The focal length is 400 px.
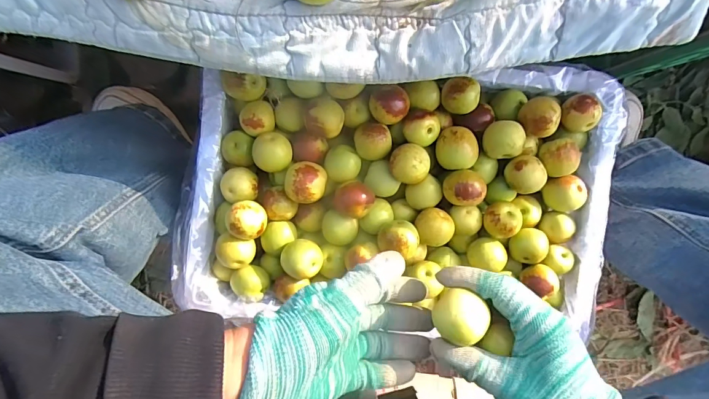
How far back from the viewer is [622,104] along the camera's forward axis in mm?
396

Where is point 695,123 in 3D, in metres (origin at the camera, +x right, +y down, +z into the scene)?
(0.540, -0.120, 0.626)

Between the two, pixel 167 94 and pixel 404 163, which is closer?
pixel 404 163

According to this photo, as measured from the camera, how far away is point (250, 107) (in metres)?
0.393

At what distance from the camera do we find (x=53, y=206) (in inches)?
11.48

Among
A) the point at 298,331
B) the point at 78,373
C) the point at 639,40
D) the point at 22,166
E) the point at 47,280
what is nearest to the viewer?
the point at 78,373

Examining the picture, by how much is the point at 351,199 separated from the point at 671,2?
274 mm

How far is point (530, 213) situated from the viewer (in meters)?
0.416

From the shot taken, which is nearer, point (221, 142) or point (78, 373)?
point (78, 373)

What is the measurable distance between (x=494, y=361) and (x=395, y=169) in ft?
0.629

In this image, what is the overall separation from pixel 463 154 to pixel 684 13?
0.608 feet

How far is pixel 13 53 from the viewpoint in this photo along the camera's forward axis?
504mm

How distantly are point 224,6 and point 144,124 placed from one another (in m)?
0.256

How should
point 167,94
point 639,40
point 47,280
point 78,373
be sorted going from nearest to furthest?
point 78,373 → point 47,280 → point 639,40 → point 167,94

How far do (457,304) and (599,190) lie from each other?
0.248m

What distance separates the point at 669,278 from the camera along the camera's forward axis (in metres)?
0.411

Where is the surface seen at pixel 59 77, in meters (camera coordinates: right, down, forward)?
(-0.431, -0.179, 0.578)

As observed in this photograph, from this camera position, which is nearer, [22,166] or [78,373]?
[78,373]

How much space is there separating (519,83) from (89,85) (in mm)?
596

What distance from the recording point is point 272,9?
267mm

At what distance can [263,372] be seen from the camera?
20.1 centimetres

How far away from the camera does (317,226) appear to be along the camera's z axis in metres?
0.424

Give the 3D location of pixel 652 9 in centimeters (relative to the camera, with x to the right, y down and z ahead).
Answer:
(19.3, -12.3, 25.7)
